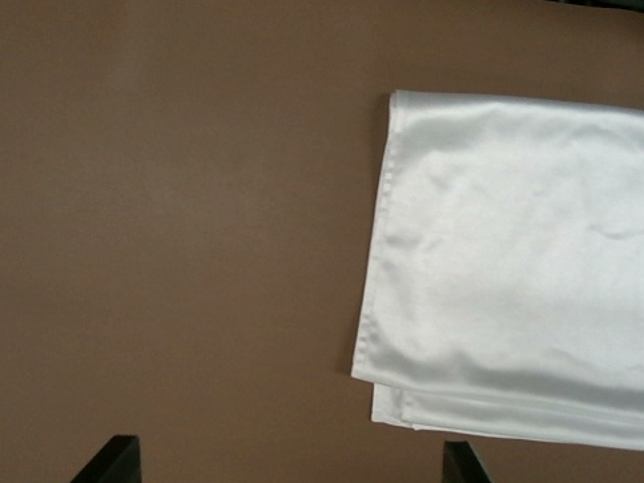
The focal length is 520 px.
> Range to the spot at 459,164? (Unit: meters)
0.547
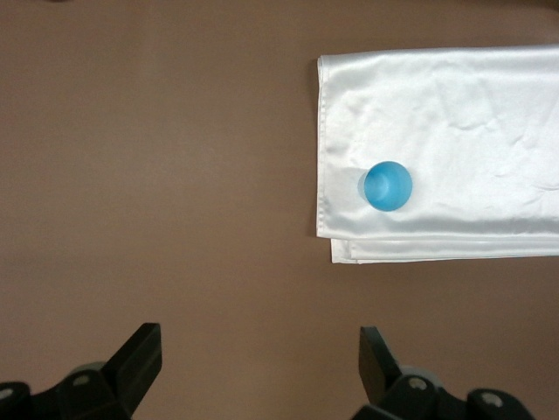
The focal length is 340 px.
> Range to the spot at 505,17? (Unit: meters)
0.568
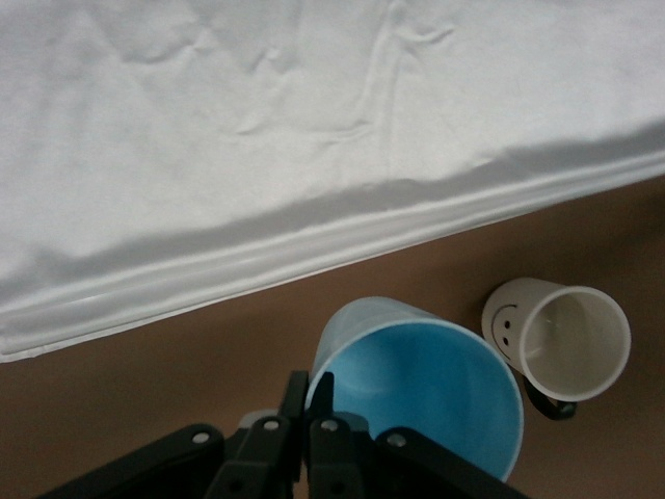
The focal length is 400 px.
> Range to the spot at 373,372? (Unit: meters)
0.216
